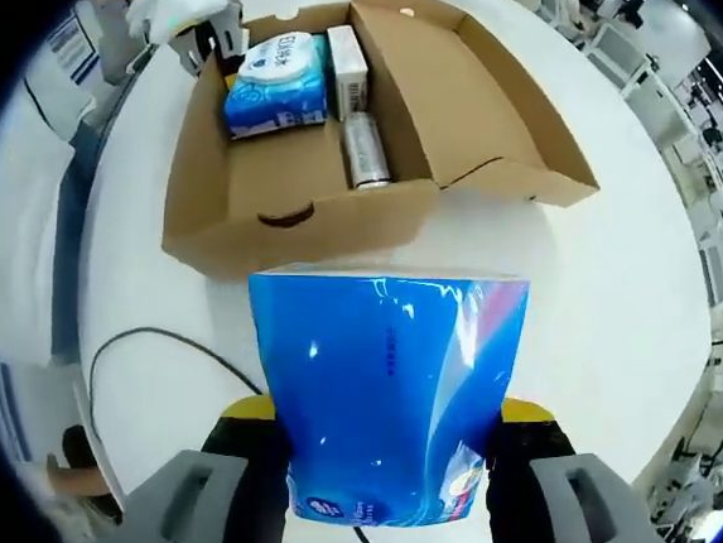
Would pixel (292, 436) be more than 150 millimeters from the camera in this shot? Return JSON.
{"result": false}
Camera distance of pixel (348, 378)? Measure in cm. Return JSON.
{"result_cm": 7}
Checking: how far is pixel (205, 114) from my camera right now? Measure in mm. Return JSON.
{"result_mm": 170}
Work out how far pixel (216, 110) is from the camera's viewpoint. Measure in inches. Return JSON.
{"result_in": 8}
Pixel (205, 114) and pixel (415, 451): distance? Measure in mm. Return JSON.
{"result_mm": 264}
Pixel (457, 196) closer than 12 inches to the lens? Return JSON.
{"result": true}
